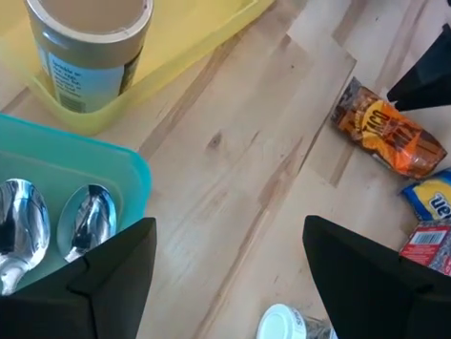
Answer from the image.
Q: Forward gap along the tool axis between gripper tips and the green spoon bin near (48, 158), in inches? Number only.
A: 4.3
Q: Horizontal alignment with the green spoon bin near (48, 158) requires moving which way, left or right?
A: left
